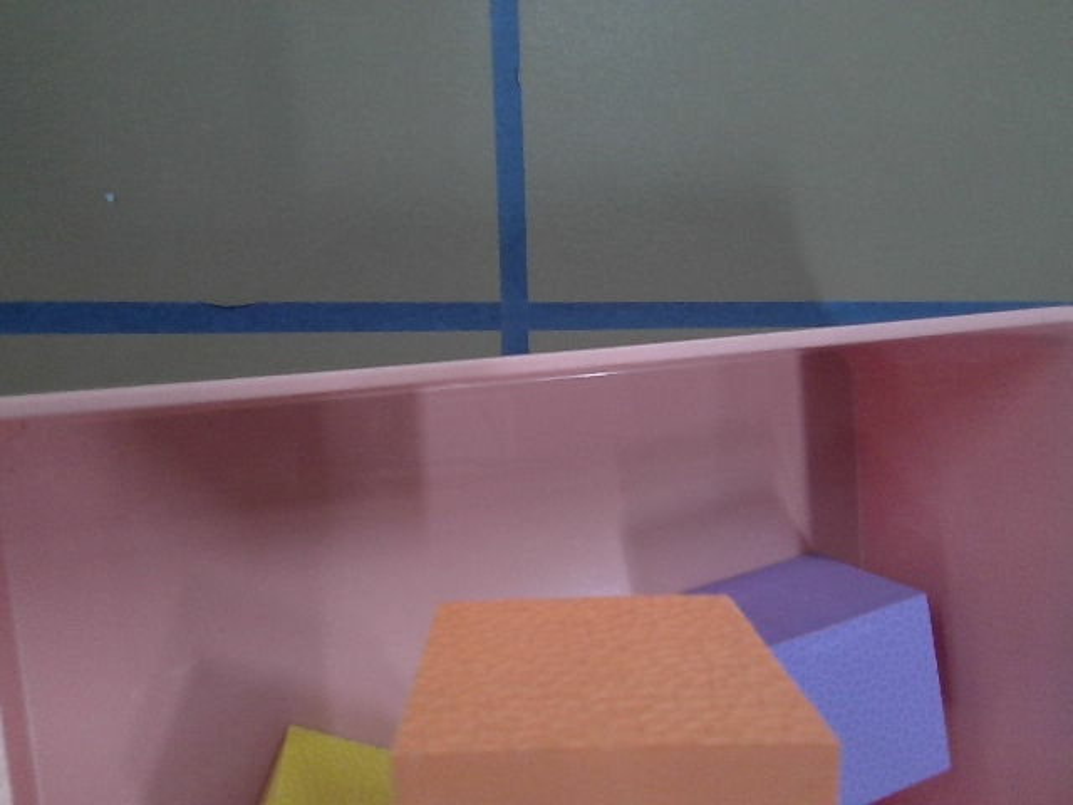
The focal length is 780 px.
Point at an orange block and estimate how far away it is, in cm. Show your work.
Position in the image: (639, 700)
Edges: (409, 700), (807, 700)
Size in pixels = 807 - 409 = 398 px
Actual size ≈ 4.7 cm
Depth = focal length * actual size / size in pixels = 780 * 4.7 / 398 = 9.2 cm
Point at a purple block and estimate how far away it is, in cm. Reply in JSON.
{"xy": [847, 629], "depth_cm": 24.3}
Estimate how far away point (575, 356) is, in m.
0.17
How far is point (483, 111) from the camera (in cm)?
26.6
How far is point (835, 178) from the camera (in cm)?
29.8
